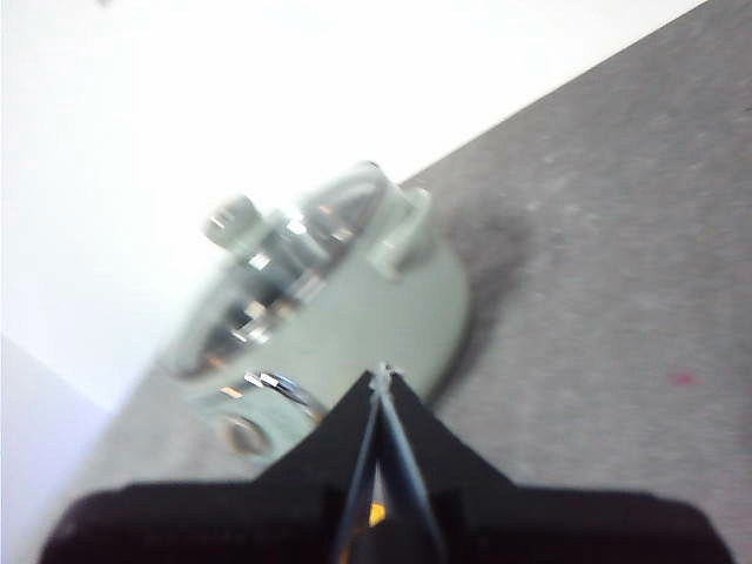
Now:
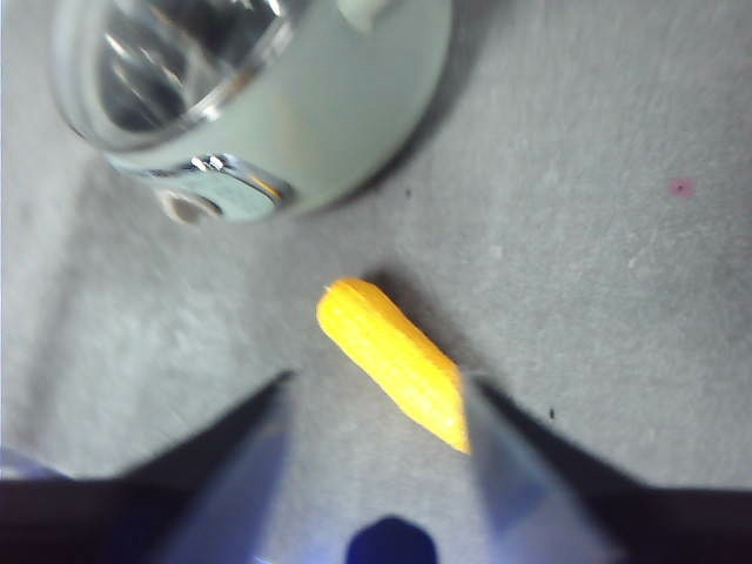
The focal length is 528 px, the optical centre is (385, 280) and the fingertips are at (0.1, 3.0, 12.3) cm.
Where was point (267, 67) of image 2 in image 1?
[304, 302]
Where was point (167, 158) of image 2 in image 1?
[227, 377]
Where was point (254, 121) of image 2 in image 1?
[297, 343]
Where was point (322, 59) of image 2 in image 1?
[352, 299]
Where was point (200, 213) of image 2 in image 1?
[252, 442]
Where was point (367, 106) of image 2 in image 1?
[393, 343]
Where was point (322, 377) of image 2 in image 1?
out of view
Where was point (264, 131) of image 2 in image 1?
[306, 352]
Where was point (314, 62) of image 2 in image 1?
[345, 301]
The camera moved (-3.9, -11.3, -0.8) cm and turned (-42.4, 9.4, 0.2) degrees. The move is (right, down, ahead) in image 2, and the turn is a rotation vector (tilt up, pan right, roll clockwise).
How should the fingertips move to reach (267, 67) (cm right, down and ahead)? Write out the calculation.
Match in image 1: (304, 302)
Lens distortion: small
Without the rotation = (304, 302) rotated by (42.4, -9.4, -0.2) degrees = (166, -175)
Disparity in y = -175 - 67 = -242 px
Pixels from centre = -175 - 280 = -455 px
Depth = (focal length * move down - pixels from centre * move ahead) / disparity = (528 * (-11.3) - (-455) * (-0.8)) / (-242) = (-5966.4 - 364) / (-242) = -6330.4 / (-242) = 26.2 cm
Right of the camera = (x - centre x) * depth / focal length = (267 - 385) * 26.2 / 528 = -5.9 cm
Down from the camera = (y - centre y) * depth / focal length = (67 - 280) * 26.2 / 528 = -10.6 cm
From the fingertips = (right, down, depth) - fingertips = (-5.9, -10.6, 26.2) - (0.1, 3.0, 12.3) = (-6.0, -13.6, 13.9) cm
Is that point where the fingertips would close? no
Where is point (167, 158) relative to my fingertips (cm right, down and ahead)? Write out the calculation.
Match in image 1: (227, 377)
Lens distortion: small
Without the rotation = (227, 377) rotated by (42.4, -9.4, -0.2) degrees = (86, -59)
Disparity in y = -59 - 158 = -217 px
Pixels from centre = -59 - 280 = -339 px
Depth = (focal length * move down - pixels from centre * move ahead) / disparity = (528 * (-11.3) - (-339) * (-0.8)) / (-217) = (-5966.4 - 271.2) / (-217) = -6237.6 / (-217) = 28.7 cm
Right of the camera = (x - centre x) * depth / focal length = (167 - 385) * 28.7 / 528 = -11.8 cm
Down from the camera = (y - centre y) * depth / focal length = (158 - 280) * 28.7 / 528 = -6.6 cm
From the fingertips = (right, down, depth) - fingertips = (-11.8, -6.6, 28.7) - (0.1, 3.0, 12.3) = (-11.9, -9.6, 16.4) cm
Is that point where the fingertips would close? no
